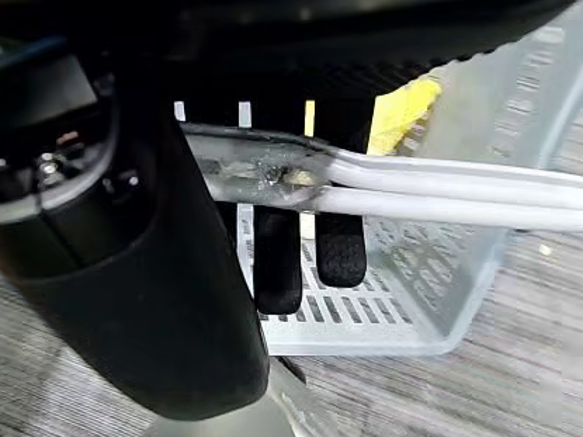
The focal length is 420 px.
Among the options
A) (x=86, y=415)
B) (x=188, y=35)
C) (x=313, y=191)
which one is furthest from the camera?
(x=86, y=415)

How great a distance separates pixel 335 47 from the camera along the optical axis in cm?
5.8

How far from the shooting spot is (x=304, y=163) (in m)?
0.098

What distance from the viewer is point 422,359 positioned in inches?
24.49

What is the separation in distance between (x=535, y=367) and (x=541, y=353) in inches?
0.86

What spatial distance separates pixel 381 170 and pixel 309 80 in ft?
0.121

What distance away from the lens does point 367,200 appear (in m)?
0.107

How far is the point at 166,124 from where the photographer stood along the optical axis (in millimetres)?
58

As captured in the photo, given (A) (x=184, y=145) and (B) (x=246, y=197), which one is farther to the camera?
(B) (x=246, y=197)

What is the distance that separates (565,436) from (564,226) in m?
0.614

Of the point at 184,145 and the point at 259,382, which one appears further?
the point at 259,382

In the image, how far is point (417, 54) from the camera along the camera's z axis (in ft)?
0.210

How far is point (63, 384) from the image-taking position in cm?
57.7

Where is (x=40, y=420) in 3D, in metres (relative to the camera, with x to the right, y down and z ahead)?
(-0.357, 0.288, 0.560)

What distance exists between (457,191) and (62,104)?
0.101m

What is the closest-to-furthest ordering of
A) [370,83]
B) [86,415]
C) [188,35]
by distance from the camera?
[188,35]
[370,83]
[86,415]

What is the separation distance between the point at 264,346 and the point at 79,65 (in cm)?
6.4

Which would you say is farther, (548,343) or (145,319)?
(548,343)

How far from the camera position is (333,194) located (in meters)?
0.102

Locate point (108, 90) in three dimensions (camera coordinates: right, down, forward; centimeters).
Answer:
(-2.3, -1.6, 5.2)

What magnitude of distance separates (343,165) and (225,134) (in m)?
0.028

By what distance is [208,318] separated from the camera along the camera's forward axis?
0.068m

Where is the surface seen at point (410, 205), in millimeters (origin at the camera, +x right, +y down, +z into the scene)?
(31, -3, 116)
